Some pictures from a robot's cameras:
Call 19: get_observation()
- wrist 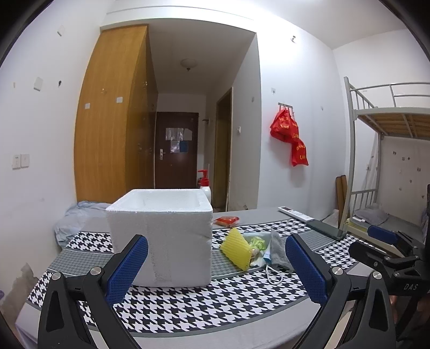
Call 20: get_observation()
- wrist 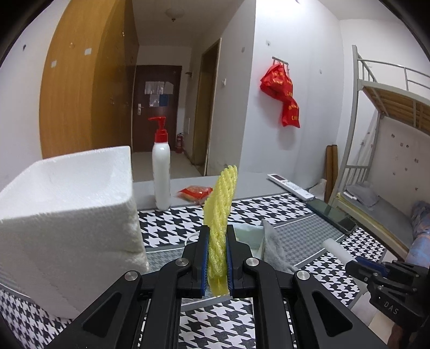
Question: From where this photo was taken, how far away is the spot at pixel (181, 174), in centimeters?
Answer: 253 centimeters

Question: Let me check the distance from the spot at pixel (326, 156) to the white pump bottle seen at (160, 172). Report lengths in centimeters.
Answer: 229 centimeters

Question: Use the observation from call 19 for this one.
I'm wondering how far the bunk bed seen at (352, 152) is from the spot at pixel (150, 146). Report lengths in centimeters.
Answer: 326 centimeters

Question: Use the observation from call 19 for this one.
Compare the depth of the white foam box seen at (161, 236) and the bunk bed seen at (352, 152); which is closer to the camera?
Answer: the white foam box

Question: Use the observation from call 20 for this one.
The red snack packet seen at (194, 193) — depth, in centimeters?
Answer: 40 centimeters

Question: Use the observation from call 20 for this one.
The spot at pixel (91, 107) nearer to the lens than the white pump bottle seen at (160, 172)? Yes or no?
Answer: no

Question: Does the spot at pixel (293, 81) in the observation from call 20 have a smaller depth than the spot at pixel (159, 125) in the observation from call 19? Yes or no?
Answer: yes

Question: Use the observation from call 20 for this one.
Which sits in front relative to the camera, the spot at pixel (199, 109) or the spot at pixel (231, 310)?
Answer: the spot at pixel (231, 310)

